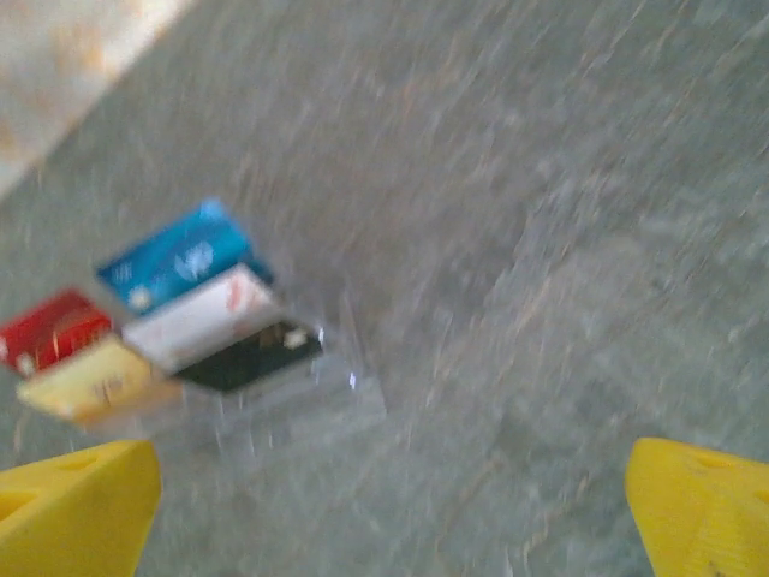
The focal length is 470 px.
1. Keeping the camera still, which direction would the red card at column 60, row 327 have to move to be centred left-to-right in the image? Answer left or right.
right
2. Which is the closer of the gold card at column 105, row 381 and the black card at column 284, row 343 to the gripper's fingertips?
the black card
